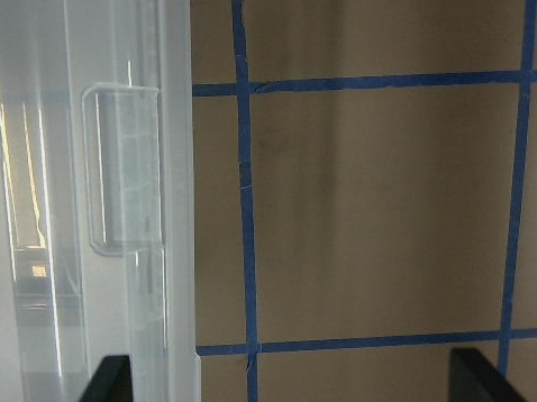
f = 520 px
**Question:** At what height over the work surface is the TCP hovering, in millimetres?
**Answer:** around 292 millimeters

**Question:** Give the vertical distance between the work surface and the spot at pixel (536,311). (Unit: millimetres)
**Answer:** around 0 millimeters

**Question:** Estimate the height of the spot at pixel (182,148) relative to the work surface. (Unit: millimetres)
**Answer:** around 154 millimeters

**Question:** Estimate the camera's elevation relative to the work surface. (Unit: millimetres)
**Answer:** around 434 millimeters

